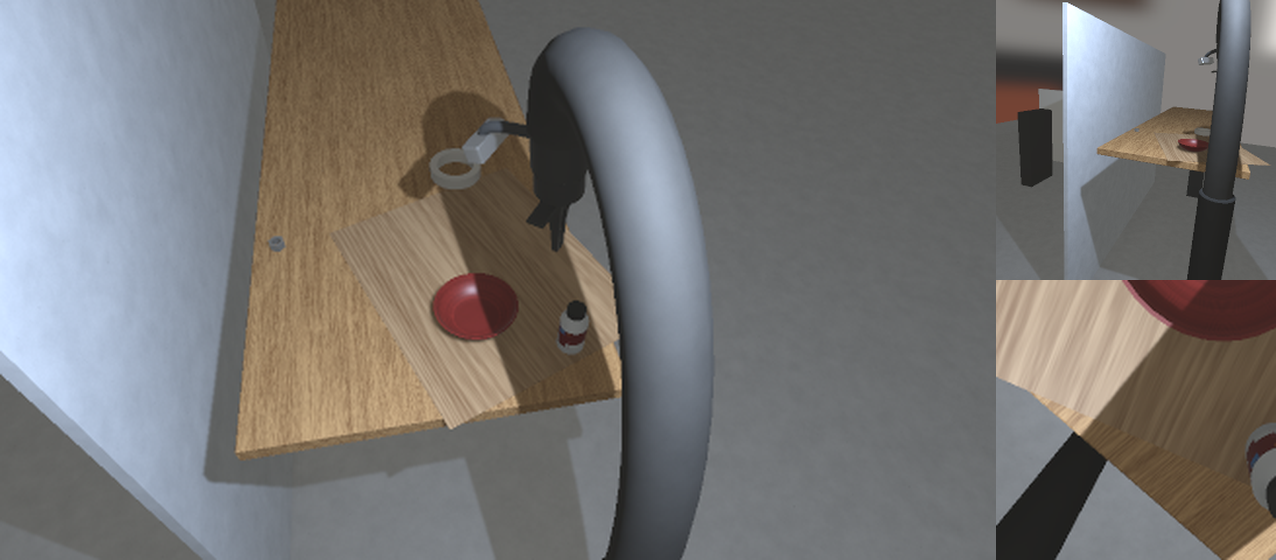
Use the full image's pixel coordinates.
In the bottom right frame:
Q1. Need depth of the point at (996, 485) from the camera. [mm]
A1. 1462 mm

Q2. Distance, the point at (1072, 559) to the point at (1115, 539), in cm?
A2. 14.1 cm

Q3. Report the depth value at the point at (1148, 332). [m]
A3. 0.357 m

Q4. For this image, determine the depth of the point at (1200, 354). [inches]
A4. 14.0 in

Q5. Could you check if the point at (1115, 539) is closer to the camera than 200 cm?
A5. Yes

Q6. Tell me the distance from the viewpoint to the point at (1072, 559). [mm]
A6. 1502 mm

